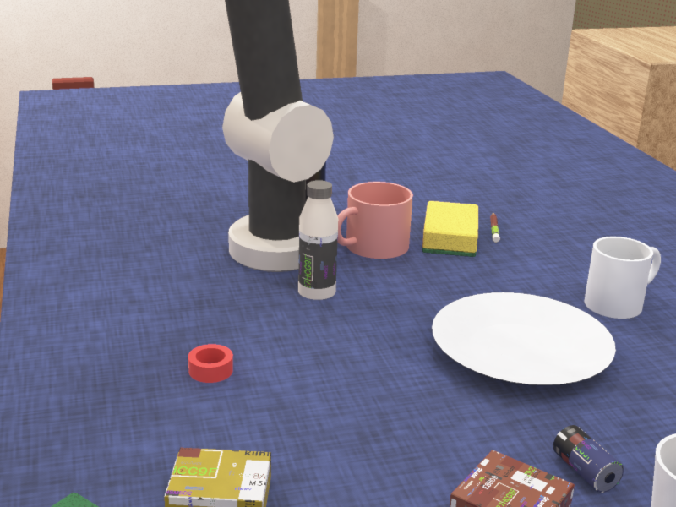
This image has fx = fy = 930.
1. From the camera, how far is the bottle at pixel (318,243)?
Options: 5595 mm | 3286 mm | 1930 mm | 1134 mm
1134 mm
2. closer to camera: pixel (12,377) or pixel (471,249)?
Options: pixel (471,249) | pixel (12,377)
pixel (12,377)
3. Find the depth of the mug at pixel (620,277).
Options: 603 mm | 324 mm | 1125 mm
1125 mm
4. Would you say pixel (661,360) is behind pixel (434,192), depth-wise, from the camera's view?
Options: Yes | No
No
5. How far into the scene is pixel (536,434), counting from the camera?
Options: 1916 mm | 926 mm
926 mm
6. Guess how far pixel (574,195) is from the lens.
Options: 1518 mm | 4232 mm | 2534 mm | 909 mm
1518 mm
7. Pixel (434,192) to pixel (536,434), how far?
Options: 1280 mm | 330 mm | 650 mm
650 mm
